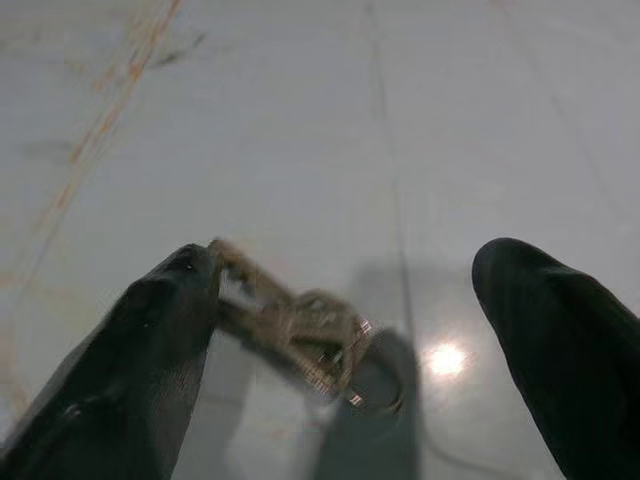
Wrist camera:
Of the spot at x=563, y=93 and the spot at x=245, y=275, the one sitting further away is the spot at x=563, y=93.
The Euclidean distance from the spot at x=563, y=93 to the spot at x=268, y=45 measures 7.8 inches.
Seen from the camera, the spot at x=41, y=56 lies at a depth of 6.8 inches.
The spot at x=36, y=66 lies at roughly 6.7 inches from the camera.
